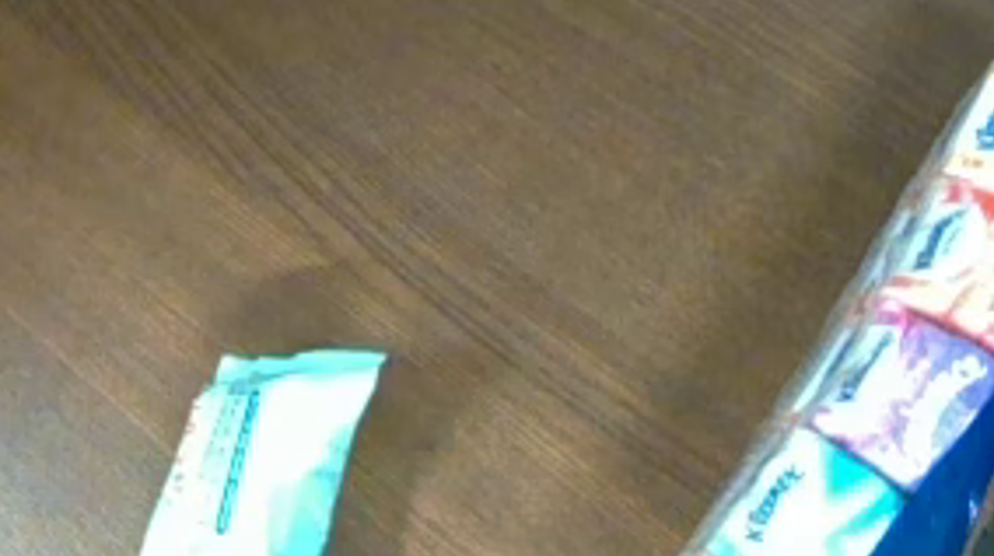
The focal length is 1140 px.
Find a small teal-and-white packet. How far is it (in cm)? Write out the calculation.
Location: (260, 526)
Opposite edges: (163, 493), (328, 540)
Apparent size = √((328 − 163)² + (540 − 493)²) = 172 px
Physical size ≈ 6.0 cm
Depth = focal length × physical size ÷ apparent size = 1140 × 6.0 ÷ 172 = 39.8 cm
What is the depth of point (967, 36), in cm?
48.9
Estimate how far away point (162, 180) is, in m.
0.490
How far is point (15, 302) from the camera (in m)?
0.473
